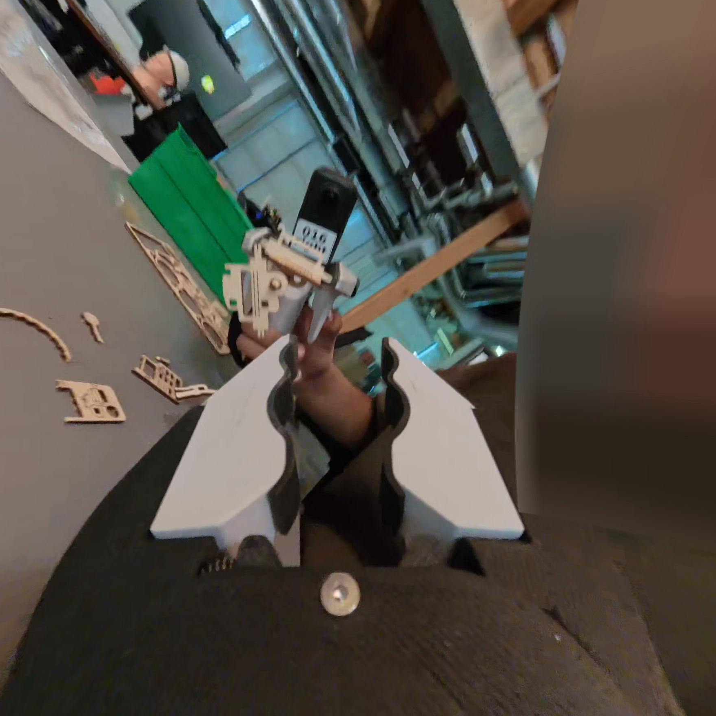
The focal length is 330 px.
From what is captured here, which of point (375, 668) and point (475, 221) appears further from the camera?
point (475, 221)

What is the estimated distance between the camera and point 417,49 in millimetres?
3780

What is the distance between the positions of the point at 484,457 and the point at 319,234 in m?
0.29

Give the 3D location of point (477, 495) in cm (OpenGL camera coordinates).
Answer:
(2.5, -2.9, -6.9)

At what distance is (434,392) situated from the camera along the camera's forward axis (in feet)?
0.33

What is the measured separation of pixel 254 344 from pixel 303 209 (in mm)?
136

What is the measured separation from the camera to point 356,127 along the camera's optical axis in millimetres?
4783

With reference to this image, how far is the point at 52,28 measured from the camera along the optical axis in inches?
113.25

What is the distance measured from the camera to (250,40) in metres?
5.11

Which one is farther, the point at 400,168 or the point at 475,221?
the point at 400,168

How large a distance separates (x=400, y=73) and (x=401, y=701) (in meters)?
5.35

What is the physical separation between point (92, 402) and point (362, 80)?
17.099 ft

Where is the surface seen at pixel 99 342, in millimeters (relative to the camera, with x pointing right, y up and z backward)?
(-152, 9, -187)

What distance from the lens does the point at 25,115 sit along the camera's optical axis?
28.2cm

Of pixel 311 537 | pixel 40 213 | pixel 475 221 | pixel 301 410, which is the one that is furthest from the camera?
pixel 475 221

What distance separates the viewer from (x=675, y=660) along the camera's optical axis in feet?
0.50

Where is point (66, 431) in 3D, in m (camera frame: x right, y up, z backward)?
(-0.124, -0.032, -0.133)

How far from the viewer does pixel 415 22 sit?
3585mm

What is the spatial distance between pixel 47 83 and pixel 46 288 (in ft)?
1.32

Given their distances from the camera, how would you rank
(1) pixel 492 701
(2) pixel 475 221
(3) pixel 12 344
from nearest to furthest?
(1) pixel 492 701 → (3) pixel 12 344 → (2) pixel 475 221

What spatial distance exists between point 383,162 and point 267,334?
557.1 centimetres

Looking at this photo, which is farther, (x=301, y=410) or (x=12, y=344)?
(x=301, y=410)

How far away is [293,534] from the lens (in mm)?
254
